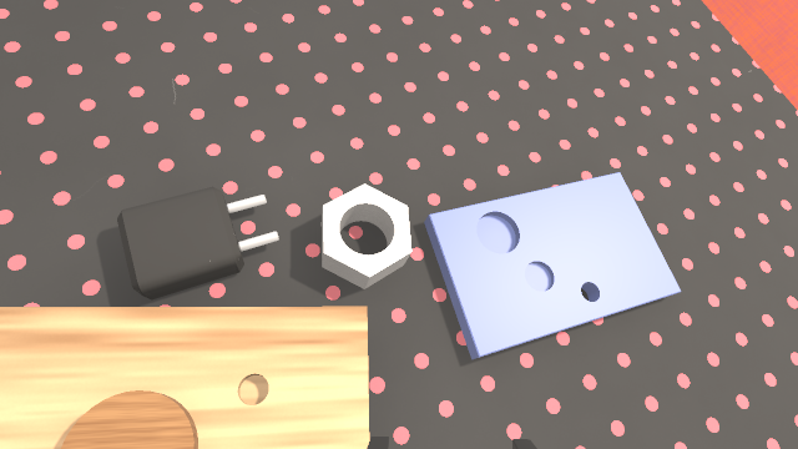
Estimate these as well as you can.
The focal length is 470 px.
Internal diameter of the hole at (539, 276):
15 mm
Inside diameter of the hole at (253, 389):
10 mm
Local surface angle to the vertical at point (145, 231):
90°
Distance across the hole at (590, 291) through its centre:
10 mm
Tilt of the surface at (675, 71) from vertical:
90°
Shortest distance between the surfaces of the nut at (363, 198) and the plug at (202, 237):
19 mm
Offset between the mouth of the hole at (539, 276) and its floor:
3 mm
